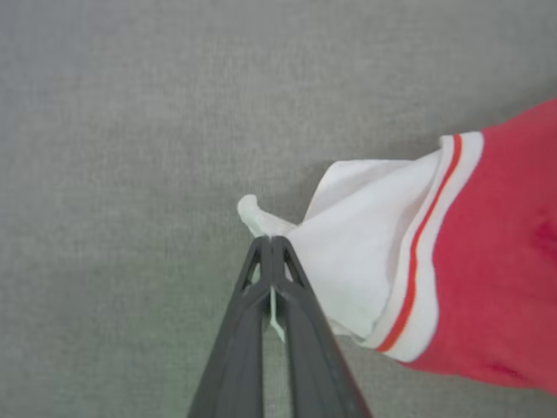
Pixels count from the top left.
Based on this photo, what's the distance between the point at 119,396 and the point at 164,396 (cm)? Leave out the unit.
2.4
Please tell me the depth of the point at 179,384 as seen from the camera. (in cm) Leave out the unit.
14.0
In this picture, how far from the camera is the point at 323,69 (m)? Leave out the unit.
0.182
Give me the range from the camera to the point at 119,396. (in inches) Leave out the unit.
5.5
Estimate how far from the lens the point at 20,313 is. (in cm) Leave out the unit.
15.0
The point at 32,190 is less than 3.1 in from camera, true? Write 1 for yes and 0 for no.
0
